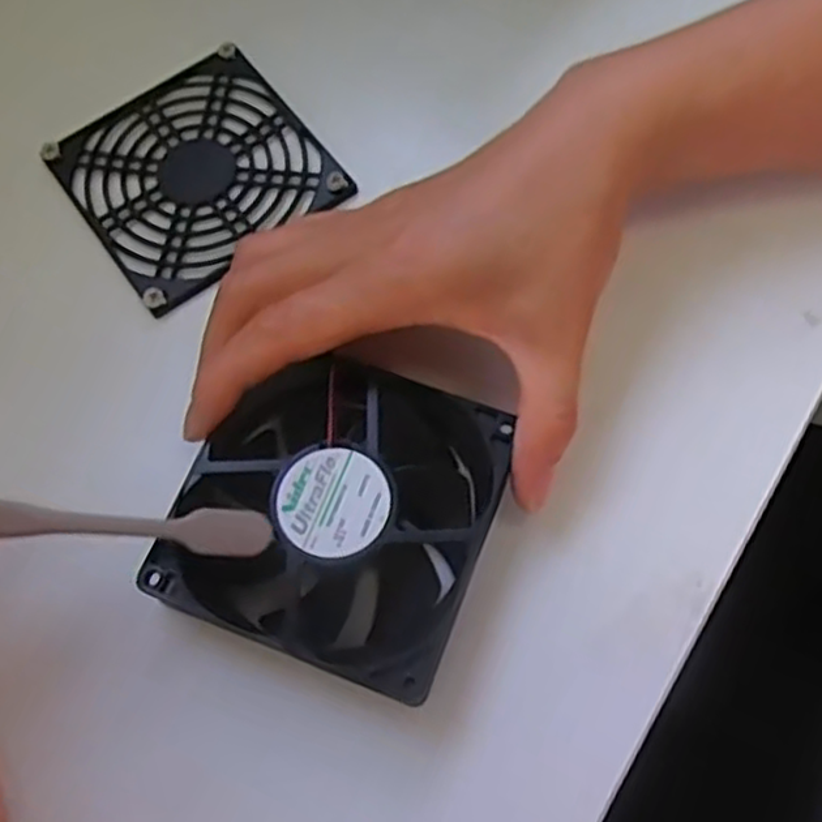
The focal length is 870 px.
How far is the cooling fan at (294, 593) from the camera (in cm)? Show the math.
Endpoints: (198, 453), (475, 566)
True size ≈ 9.5 cm
Apparent size = √((475 - 198)² + (566 - 453)²) = 299 px
Depth = focal length · true size / apparent size = 870 · 9.5 / 299 = 27.6 cm
